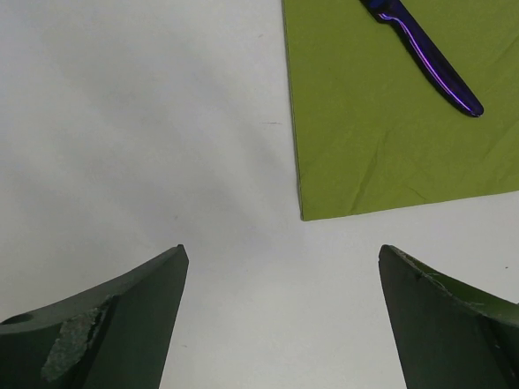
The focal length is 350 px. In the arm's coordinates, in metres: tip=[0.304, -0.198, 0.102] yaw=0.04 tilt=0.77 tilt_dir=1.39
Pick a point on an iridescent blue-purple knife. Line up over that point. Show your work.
Iridescent blue-purple knife: pixel (463, 101)
Spot straight below the gripper: (256, 224)
Error right in the image ≈ 0.152 m
Error up in the image ≈ 0.085 m
Image right, in the arm's axes = (cos(yaw), sin(yaw)) = (cos(0.04), sin(0.04)) = (0.999, 0.040)
Image up, in the arm's axes = (-sin(yaw), cos(yaw)) = (-0.040, 0.999)
Move = error right × image right + error up × image up = 0.152 × (0.999, 0.040) + 0.085 × (-0.040, 0.999) = (0.148, 0.091) m
New position = tip + move = (0.304, -0.198) + (0.148, 0.091) = (0.452, -0.107) m
Distance to move = √(0.148² + 0.091²) = 0.174 m
Lined up to begin with (within 0.02 m)? 0.174 ≥ 0.02, so no
